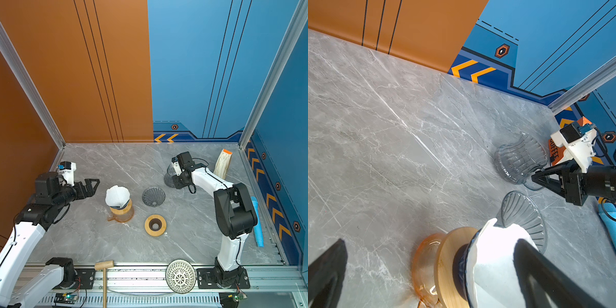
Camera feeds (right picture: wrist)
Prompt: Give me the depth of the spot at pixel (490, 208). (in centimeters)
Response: About 42.5 cm.

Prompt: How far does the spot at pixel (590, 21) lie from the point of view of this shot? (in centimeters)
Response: About 58.7 cm.

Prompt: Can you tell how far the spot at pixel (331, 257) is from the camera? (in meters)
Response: About 0.071 m.

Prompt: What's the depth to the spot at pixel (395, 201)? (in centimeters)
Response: About 30.3 cm.

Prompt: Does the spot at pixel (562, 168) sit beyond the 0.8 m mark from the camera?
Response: No.

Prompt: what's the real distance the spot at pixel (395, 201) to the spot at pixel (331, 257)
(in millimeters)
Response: About 243 mm.

